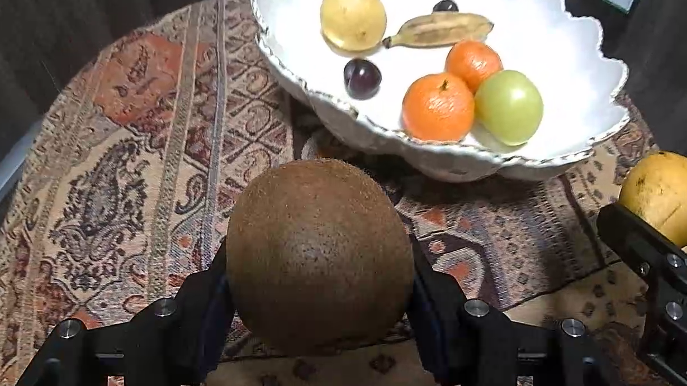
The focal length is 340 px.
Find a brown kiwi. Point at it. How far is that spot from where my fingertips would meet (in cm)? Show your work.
Where the fingertips would meet: pixel (318, 244), depth ≈ 13.1 cm
Brown kiwi: pixel (317, 255), depth ≈ 8.2 cm
Forward = object depth − fingertip depth = 8.2 − 13.1 = -4.9 cm
Right of the fingertips ≈ 0.0 cm
Down from the fingertips ≈ -1.0 cm
Distance = √(forward² + right² + down²) = √((-4.9)² + 0.0² + (-1.0)²) = 5.0 cm
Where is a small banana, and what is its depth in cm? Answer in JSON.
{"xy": [441, 29], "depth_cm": 26.5}
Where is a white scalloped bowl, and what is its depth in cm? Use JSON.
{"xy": [570, 43], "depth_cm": 23.2}
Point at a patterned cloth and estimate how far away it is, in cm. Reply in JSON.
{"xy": [145, 132], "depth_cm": 23.9}
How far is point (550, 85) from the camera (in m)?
0.240
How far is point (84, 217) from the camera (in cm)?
19.4
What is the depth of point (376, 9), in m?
0.246
